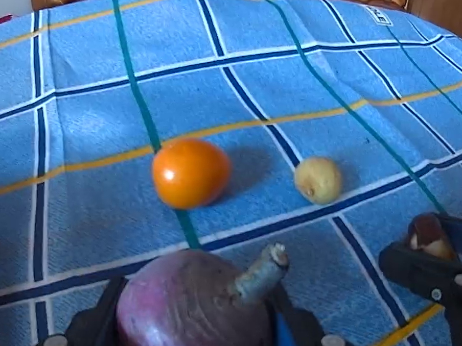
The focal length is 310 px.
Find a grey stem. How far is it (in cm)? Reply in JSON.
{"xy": [261, 274], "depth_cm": 8.0}
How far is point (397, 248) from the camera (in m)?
0.118
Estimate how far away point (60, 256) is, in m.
0.142
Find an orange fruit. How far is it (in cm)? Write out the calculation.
Location: (190, 180)
Edge pixels: (152, 180), (231, 164)
Size in pixels = sqrt((231 - 152)**2 + (180 - 164)**2) = 81 px
Real size ~ 4.0 cm
Depth = focal length * real size / size in pixels = 310 * 4.0 / 81 = 15.3 cm
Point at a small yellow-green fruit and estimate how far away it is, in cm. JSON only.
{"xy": [318, 180], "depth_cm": 15.0}
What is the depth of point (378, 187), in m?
0.167
